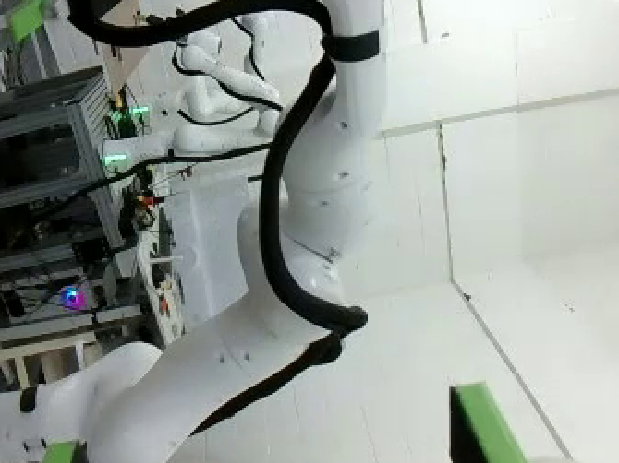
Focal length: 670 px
Checking: how far is the surface at column 372, row 462 from my camera right now? Roughly is fine.
Answer: Seen from the camera, the surface at column 372, row 462 lies at a depth of 2.9 m.
Distance of the surface at column 359, row 438 from camera < 2 m? Yes or no?
Answer: no
Find the distance between the surface at column 126, row 222 and the camera. Roughly is fine.
Answer: Measured from the camera, the surface at column 126, row 222 is 2.6 m away.
How far is the surface at column 196, row 229 to the surface at column 359, row 438? Roughly is fine.
Answer: A string stretched from the surface at column 196, row 229 to the surface at column 359, row 438 would measure 1.3 m.
